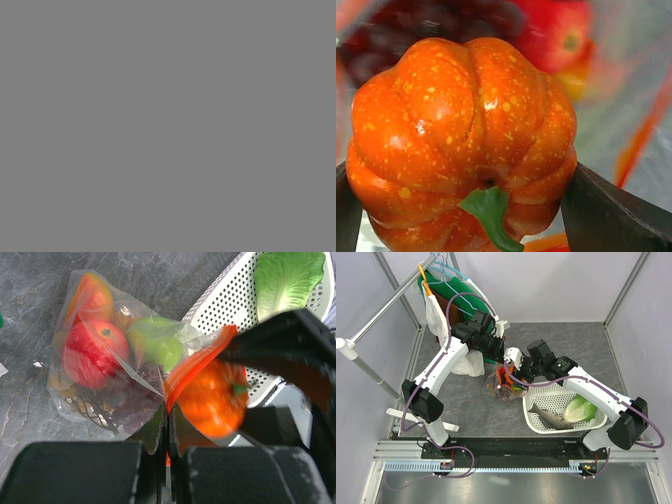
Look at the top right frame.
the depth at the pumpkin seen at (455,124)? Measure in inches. 4.0 in.
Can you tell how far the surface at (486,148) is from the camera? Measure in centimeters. 10.7 cm.
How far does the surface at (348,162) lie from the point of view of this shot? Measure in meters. 0.115 m.
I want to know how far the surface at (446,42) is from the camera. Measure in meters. 0.113 m.
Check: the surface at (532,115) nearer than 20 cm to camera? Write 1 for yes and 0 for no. 1
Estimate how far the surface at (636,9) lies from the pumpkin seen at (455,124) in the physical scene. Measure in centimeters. 32.3 cm.
